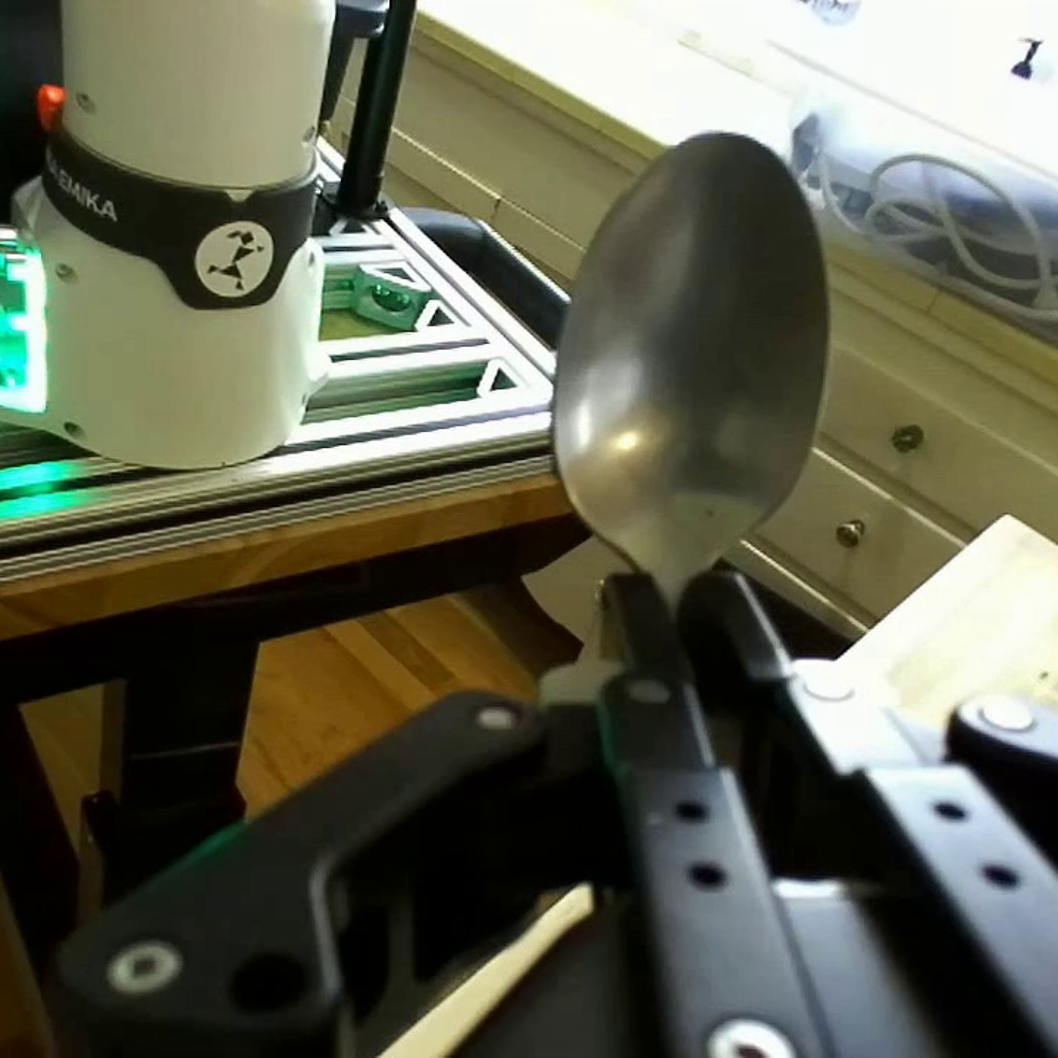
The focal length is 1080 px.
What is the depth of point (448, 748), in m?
0.114
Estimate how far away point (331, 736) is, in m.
1.612
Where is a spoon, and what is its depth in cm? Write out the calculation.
Position in the image: (695, 332)
Opposite edges: (560, 341), (822, 395)
Size in the image = √((822 - 560)² + (395 - 341)²) = 268 px
Physical size ≈ 4.1 cm
Distance from the camera = focal length × physical size / size in the image = 1080 × 4.1 / 268 = 16.5 cm
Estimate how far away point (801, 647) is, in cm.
133.6
